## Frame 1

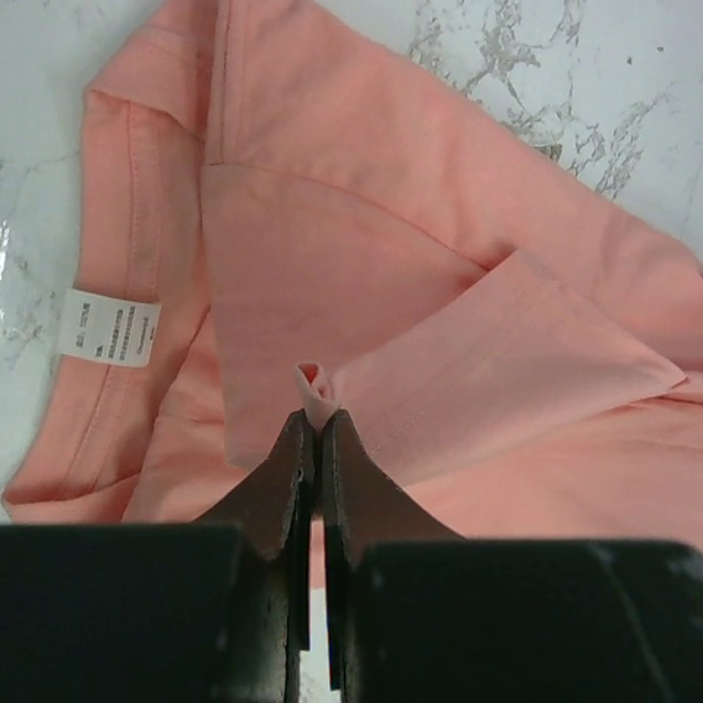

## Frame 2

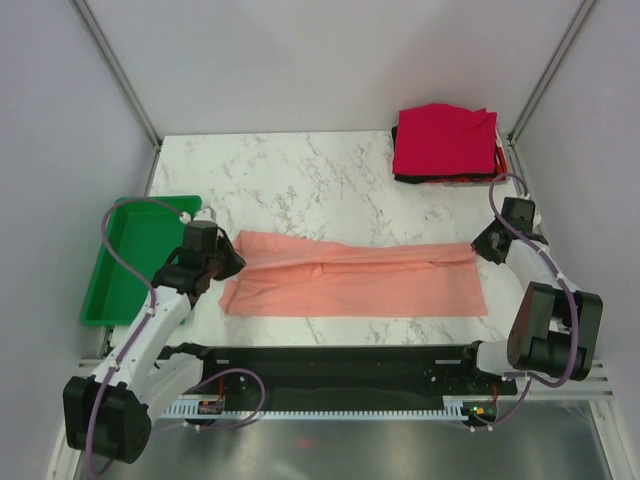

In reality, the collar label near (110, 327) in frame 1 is 3.3 centimetres wide.
